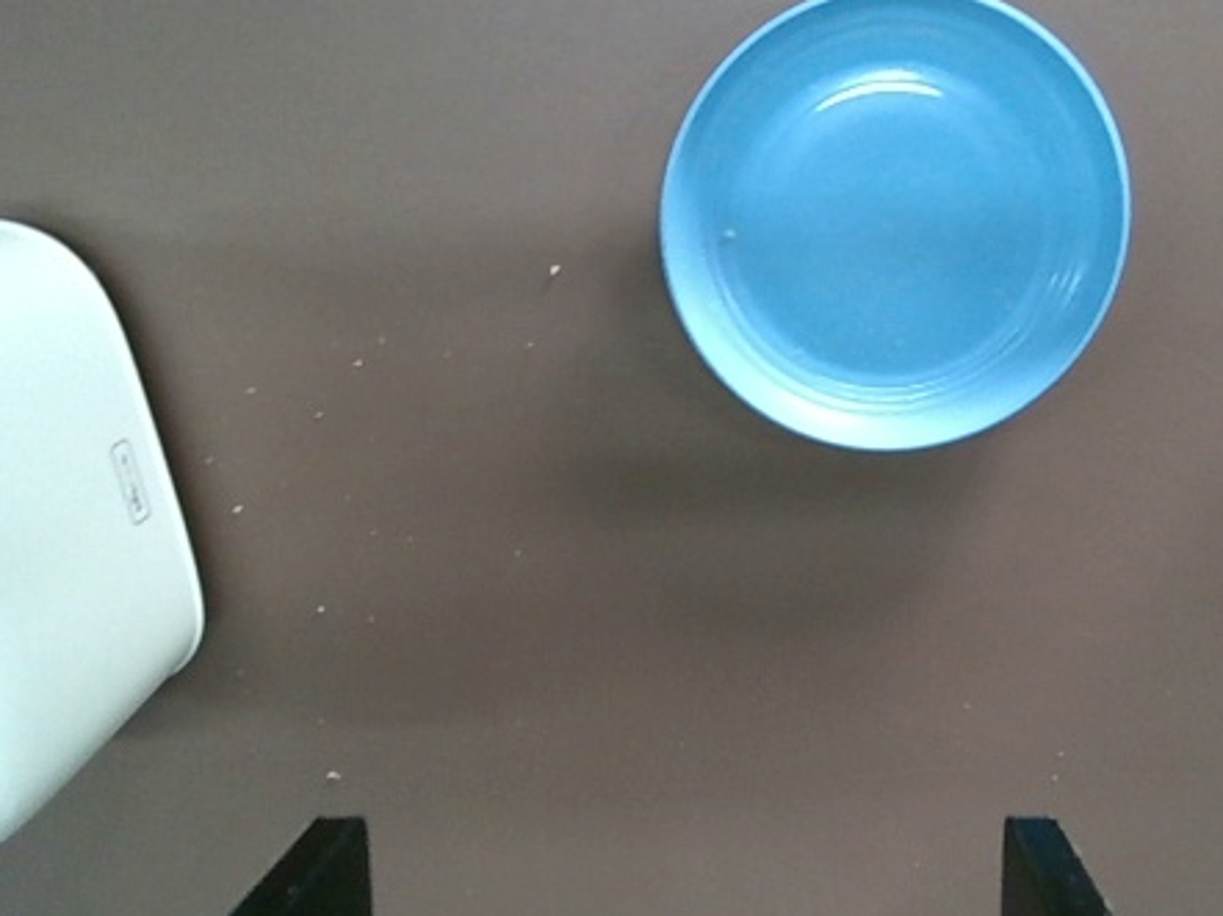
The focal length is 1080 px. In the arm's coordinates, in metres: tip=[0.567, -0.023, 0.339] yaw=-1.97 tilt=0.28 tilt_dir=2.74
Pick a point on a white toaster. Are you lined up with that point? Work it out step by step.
White toaster: pixel (34, 593)
Where the gripper would land: (732, 298)
Gap right in the image ≈ -0.265 m
Gap up in the image ≈ -0.079 m
Image right, in the arm's axes = (cos(yaw), sin(yaw)) = (cos(-1.97), sin(-1.97)) = (-0.389, -0.921)
Image up, in the arm's axes = (-sin(yaw), cos(yaw)) = (0.921, -0.389)
Move = gap right × image right + gap up × image up = -0.265 × (-0.389, -0.921) + (-0.079) × (0.921, -0.389) = (0.030, 0.275) m
Target = tip + move = (0.567, -0.023) + (0.030, 0.275) = (0.597, 0.252) m
Length of the move = √(0.030² + 0.275²) = 0.277 m
Lined up (within 0.02 m)? 0.277 ≥ 0.02, so no
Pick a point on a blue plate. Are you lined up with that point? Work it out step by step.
Blue plate: pixel (900, 192)
Where the gripper would land: (732, 298)
Gap right in the image ≈ 0.075 m
Gap up in the image ≈ 0.044 m
Image right, in the arm's axes = (cos(yaw), sin(yaw)) = (cos(-1.97), sin(-1.97)) = (-0.389, -0.921)
Image up, in the arm's axes = (-sin(yaw), cos(yaw)) = (0.921, -0.389)
Move = gap right × image right + gap up × image up = 0.075 × (-0.389, -0.921) + 0.044 × (0.921, -0.389) = (0.011, -0.086) m
Target = tip + move = (0.567, -0.023) + (0.011, -0.086) = (0.578, -0.109) m
Length of the move = √(0.011² + (-0.086)²) = 0.087 m
Lined up (within 0.02 m)? 0.087 ≥ 0.02, so no
